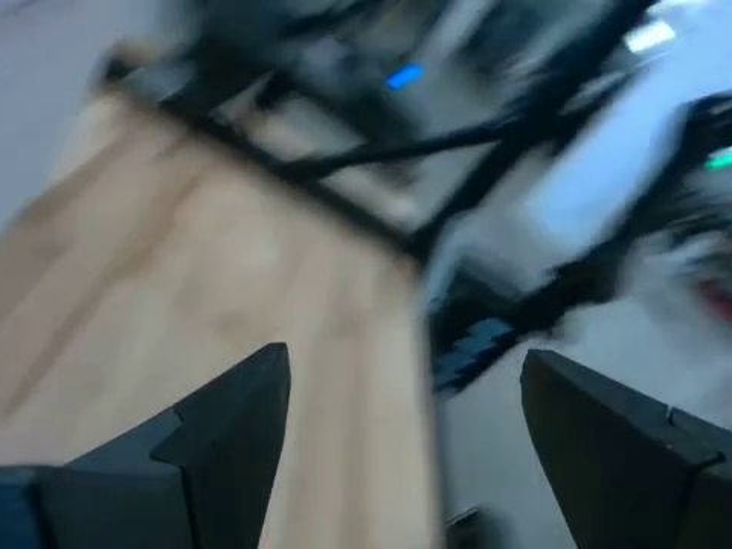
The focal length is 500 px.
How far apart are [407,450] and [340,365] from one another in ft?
0.353

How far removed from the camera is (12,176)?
320 mm

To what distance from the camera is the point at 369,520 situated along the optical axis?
401 mm

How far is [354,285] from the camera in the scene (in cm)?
63.3

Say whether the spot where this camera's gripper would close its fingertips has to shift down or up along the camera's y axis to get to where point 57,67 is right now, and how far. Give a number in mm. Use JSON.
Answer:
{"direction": "up", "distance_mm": 144}

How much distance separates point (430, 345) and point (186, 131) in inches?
16.61

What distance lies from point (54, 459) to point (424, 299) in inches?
20.04

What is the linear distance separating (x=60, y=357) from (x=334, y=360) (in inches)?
9.91

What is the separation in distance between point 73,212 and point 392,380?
0.355 meters

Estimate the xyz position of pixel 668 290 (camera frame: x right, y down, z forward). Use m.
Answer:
(1.856, 0.099, 3.021)

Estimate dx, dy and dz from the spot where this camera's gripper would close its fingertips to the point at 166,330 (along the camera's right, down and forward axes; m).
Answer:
(-0.176, 0.027, 0.302)

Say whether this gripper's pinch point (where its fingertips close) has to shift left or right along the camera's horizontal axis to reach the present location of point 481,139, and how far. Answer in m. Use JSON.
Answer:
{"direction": "right", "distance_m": 0.133}

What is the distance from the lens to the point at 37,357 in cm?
33.1

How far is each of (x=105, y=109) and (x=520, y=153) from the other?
1.622 ft

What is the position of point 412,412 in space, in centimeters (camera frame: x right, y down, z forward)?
(5.0, 14.8, 52.8)

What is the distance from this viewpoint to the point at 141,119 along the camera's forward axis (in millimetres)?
604

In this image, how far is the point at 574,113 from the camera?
1.822ft

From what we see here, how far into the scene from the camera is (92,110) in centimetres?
55.7

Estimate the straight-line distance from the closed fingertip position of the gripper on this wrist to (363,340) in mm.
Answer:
458

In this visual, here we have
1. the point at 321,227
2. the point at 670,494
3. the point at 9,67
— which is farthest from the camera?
the point at 321,227

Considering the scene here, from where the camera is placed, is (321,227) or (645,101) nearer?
(321,227)

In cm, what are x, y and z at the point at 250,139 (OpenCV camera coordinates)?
(-15.8, -18.6, 68.0)

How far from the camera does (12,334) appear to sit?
1.087 ft

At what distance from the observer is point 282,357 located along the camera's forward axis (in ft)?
0.328

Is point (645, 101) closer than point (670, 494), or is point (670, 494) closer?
point (670, 494)

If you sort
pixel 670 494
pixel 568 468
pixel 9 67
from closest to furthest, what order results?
pixel 670 494
pixel 568 468
pixel 9 67

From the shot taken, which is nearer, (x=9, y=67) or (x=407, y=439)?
(x=9, y=67)
